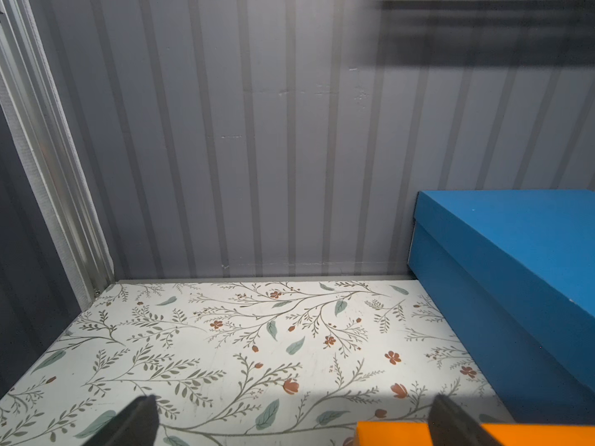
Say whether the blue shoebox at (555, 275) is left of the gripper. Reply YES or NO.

NO

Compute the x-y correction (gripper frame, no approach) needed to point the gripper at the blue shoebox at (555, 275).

211 millimeters right, 29 millimeters down

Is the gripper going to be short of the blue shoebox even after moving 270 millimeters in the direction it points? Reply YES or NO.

NO

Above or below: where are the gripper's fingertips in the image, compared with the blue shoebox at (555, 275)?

below

